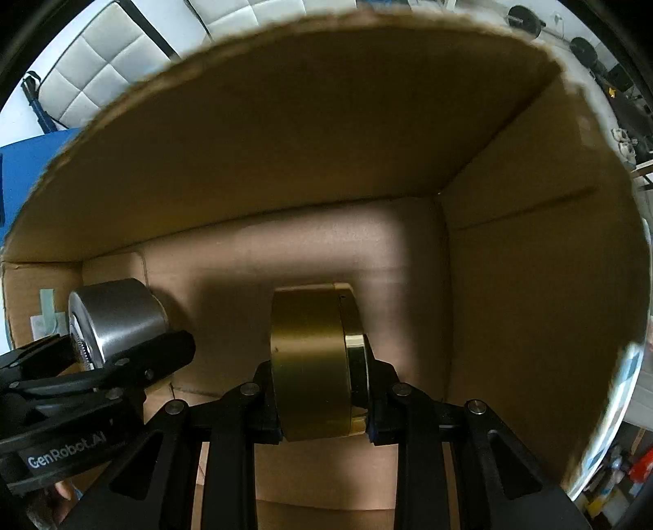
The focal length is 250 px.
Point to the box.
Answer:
(530, 285)

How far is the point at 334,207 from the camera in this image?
0.13m

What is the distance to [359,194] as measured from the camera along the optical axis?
0.11 m

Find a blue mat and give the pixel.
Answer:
(24, 167)

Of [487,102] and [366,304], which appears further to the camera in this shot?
[366,304]

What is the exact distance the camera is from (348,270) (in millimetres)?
129

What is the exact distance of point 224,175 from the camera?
0.248 ft

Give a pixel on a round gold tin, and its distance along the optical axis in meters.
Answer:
(312, 362), 0.072 meters

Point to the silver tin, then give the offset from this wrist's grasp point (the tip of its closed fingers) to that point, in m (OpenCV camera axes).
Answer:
[118,318], offset (-0.096, -0.017, -0.044)

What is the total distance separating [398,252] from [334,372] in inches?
2.98

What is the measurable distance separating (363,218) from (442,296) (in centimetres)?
5.9

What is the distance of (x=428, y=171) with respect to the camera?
0.09 metres

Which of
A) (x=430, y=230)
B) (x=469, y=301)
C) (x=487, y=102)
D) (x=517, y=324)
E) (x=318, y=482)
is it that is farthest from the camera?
(x=318, y=482)

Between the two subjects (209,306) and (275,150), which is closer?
(275,150)

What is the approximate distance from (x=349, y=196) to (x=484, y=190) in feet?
0.21

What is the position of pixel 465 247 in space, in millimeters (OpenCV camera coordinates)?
(62, -13, 98)

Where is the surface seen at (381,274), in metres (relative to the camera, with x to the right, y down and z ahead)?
(0.029, -0.001, 0.127)

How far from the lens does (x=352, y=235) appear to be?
0.418 feet

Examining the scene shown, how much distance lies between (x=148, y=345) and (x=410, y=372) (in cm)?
13.5

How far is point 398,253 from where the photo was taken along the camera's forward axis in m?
0.12

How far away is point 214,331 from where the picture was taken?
144mm
